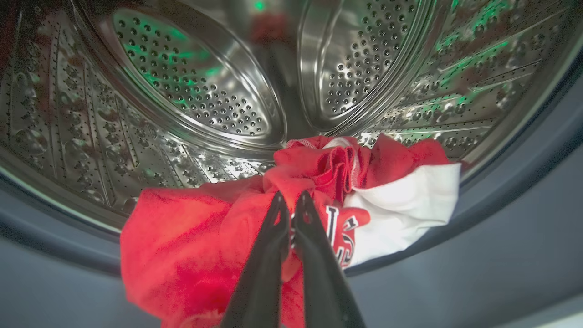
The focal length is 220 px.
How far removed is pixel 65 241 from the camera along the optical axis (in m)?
0.137
